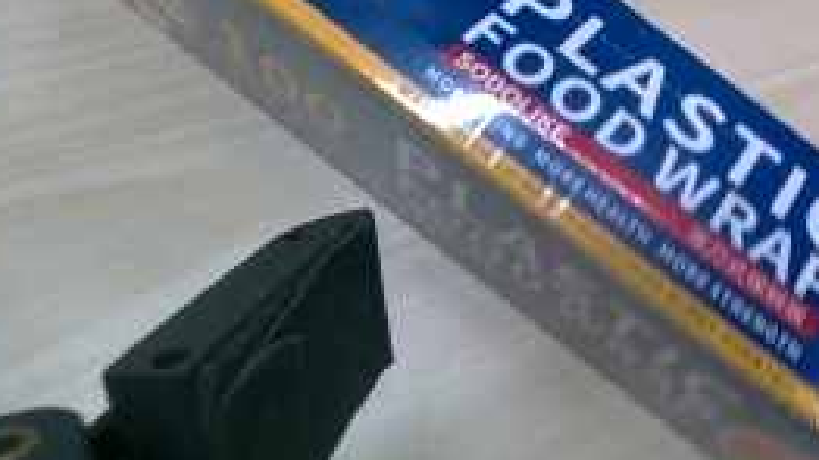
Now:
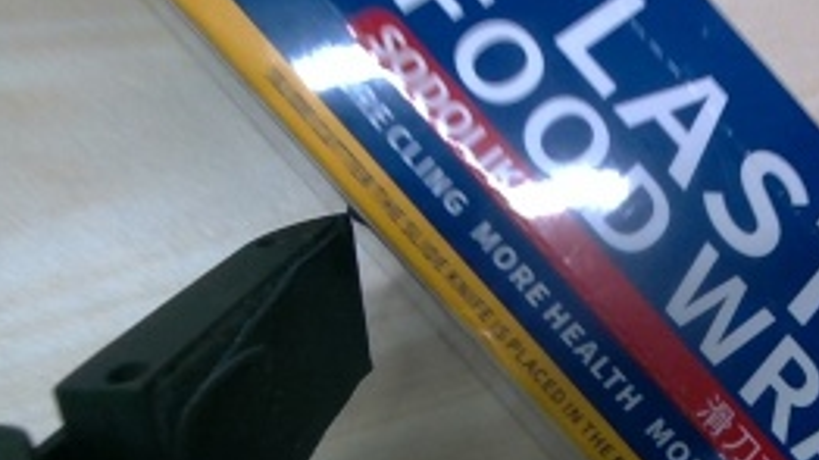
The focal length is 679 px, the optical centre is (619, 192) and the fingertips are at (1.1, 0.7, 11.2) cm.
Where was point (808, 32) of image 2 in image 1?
[716, 54]
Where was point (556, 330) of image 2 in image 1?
[593, 203]
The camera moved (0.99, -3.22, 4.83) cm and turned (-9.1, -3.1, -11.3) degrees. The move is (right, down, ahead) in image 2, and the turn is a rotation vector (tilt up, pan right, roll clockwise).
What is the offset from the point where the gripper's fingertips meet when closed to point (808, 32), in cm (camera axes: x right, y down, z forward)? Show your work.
Same point in image 1: (716, 54)
Lens distortion: small
With the camera's turn undone = (716, 54) rotated by (9.1, 3.1, 11.3) degrees = (797, -37)
Shift in y = -37 - 32 = -69 px
Pixels from centre = -37 - 192 = -229 px
Depth = (focal length · move down - pixels from centre · move ahead) / shift = (679 · (-3.22) - (-229) · 4.83) / (-69) = (-2186.38 - (-1106.07)) / (-69) = -1080.31 / (-69) = 15.7 cm
Right of the camera = (x - centre x) · depth / focal length = (808 - 619) · 15.7 / 679 = 4.4 cm
Down from the camera = (y - centre y) · depth / focal length = (32 - 192) · 15.7 / 679 = -3.7 cm
Offset = (right, down, depth) - fingertips = (4.4, -3.7, 15.7) - (1.1, 0.7, 11.2) = (3.3, -4.4, 4.5) cm
Would the fingertips close on that exact spot? no
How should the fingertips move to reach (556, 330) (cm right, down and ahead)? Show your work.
Same point in image 1: (593, 203)
Lens distortion: small
With the camera's turn undone = (593, 203) rotated by (9.1, 3.1, 11.3) degrees = (639, 93)
Shift in y = 93 - 330 = -237 px
Pixels from centre = 93 - 192 = -99 px
Depth = (focal length · move down - pixels from centre · move ahead) / shift = (679 · (-3.22) - (-99) · 4.83) / (-237) = (-2186.38 - (-478.17)) / (-237) = -1708.21 / (-237) = 7.2 cm
Right of the camera = (x - centre x) · depth / focal length = (556 - 619) · 7.2 / 679 = -0.7 cm
Down from the camera = (y - centre y) · depth / focal length = (330 - 192) · 7.2 / 679 = 1.5 cm
Offset = (right, down, depth) - fingertips = (-0.7, 1.5, 7.2) - (1.1, 0.7, 11.2) = (-1.8, 0.8, -4.0) cm
Would the fingertips close on that exact spot? maybe
